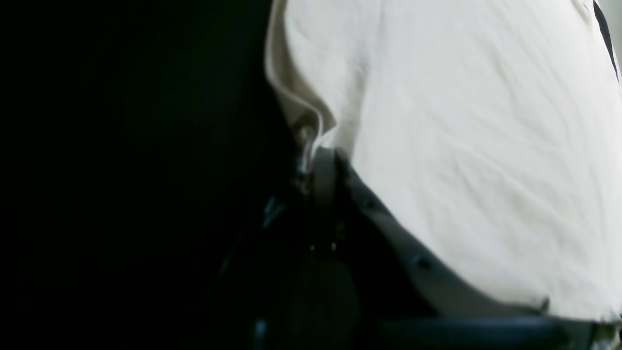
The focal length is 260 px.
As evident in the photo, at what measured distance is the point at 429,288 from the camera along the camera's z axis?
0.06 metres

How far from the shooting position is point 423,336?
0.04 m

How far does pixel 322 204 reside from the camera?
10.2 centimetres

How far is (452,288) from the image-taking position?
5.8 centimetres

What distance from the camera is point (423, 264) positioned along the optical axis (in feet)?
0.21
